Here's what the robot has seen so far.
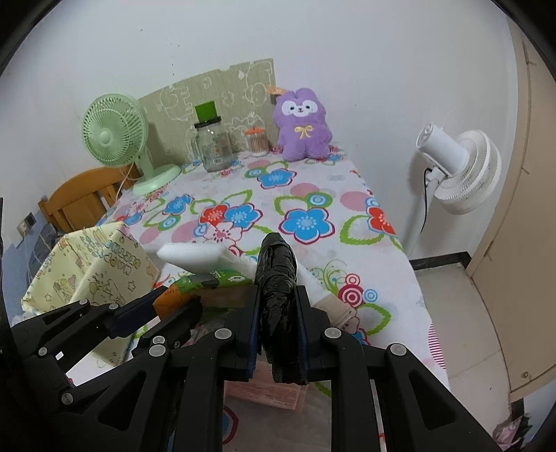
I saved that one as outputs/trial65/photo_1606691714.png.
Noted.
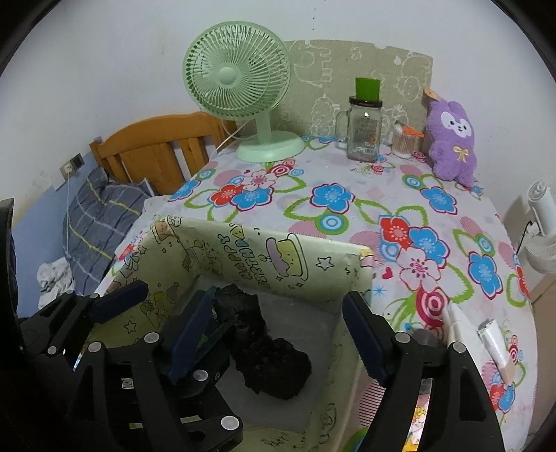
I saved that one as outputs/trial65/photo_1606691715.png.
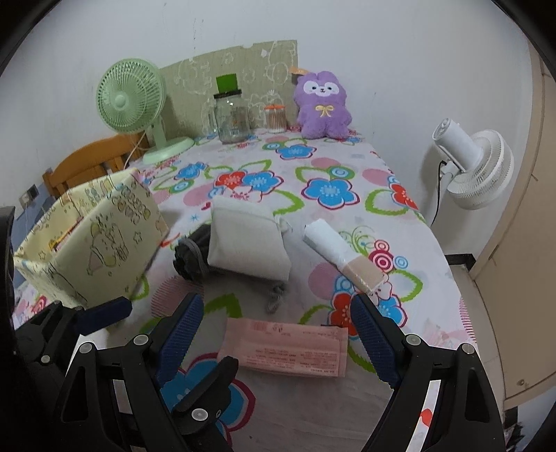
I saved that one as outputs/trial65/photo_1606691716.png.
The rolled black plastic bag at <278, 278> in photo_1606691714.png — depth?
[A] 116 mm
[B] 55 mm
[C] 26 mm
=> A
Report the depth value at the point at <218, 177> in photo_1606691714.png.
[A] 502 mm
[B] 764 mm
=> A
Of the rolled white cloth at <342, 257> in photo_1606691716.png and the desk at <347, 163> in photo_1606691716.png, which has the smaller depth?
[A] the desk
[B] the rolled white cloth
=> B
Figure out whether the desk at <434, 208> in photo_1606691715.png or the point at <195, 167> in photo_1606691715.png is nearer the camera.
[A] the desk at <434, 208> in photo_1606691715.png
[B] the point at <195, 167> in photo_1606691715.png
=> A
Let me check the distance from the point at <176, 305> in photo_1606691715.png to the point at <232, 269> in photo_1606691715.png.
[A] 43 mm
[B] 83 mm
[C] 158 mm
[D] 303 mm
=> B
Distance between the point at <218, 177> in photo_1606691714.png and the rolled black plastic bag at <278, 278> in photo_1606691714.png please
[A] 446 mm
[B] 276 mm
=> A
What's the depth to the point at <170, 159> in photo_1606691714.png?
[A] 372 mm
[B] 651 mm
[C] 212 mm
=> B
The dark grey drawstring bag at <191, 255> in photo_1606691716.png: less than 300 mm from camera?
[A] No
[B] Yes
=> B
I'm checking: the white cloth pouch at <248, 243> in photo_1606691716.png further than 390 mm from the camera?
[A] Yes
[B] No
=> B
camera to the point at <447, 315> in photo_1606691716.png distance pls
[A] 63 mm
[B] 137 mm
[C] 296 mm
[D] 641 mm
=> B
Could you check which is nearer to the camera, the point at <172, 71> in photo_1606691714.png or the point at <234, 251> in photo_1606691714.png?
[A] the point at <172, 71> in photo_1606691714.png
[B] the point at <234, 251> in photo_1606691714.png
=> B
